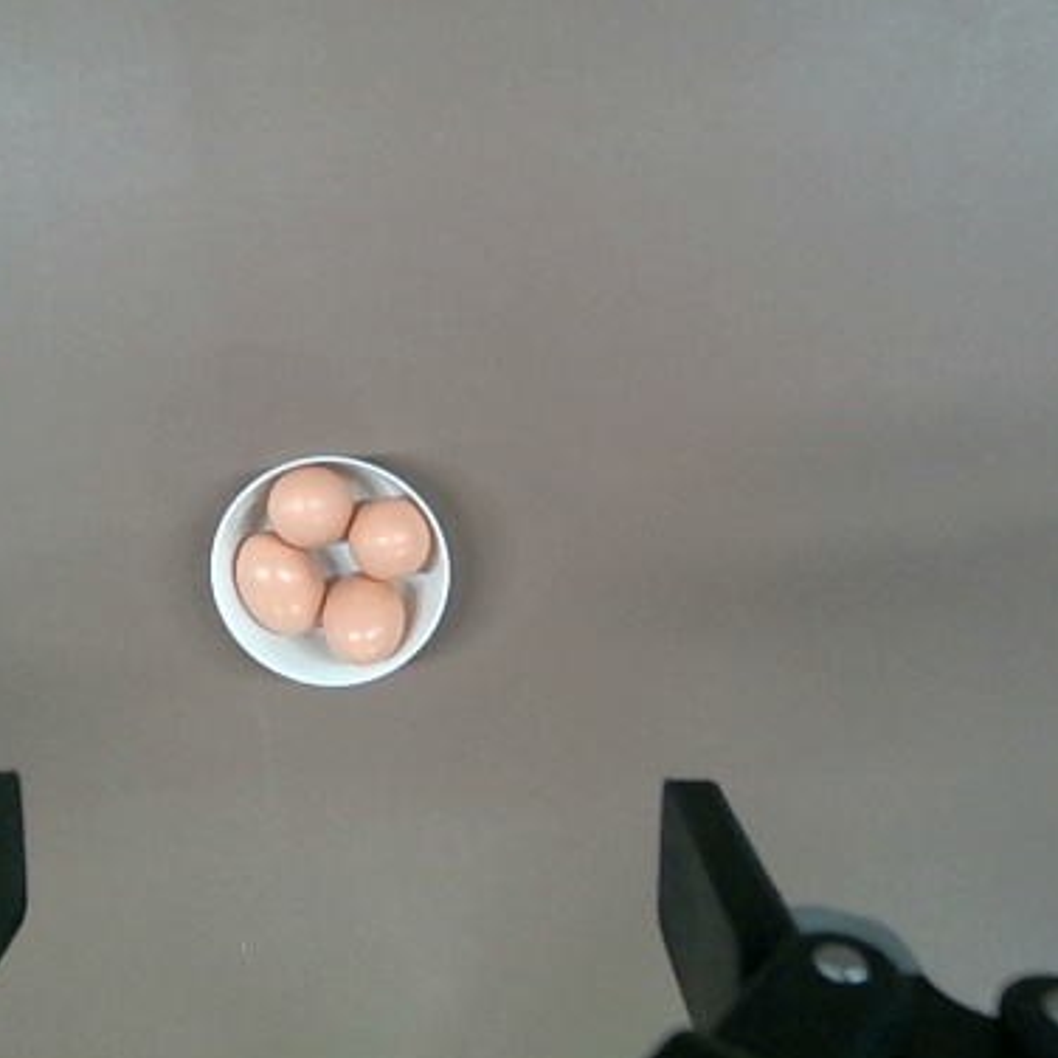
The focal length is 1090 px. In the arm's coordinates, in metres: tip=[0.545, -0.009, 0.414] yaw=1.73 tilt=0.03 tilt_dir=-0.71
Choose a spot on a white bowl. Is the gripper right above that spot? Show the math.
White bowl: pixel (299, 657)
Going straight down, the gripper lands at: (415, 411)
Gap right in the picture ≈ -0.060 m
Gap up in the picture ≈ -0.120 m
Picture right, in the arm's axes = (cos(yaw), sin(yaw)) = (cos(1.73), sin(1.73)) = (-0.159, 0.987)
Picture up, in the arm's axes = (-sin(yaw), cos(yaw)) = (-0.987, -0.159)
Move = gap right · picture right + gap up · picture up = -0.060 · (-0.159, 0.987) + (-0.120) · (-0.987, -0.159) = (0.128, -0.040) m
Target = tip + move = (0.545, -0.009) + (0.128, -0.040) = (0.673, -0.049) m
Length of the move = √(0.128² + (-0.040)²) = 0.134 m
Lined up (within 0.02 m)? 0.134 ≥ 0.02, so no
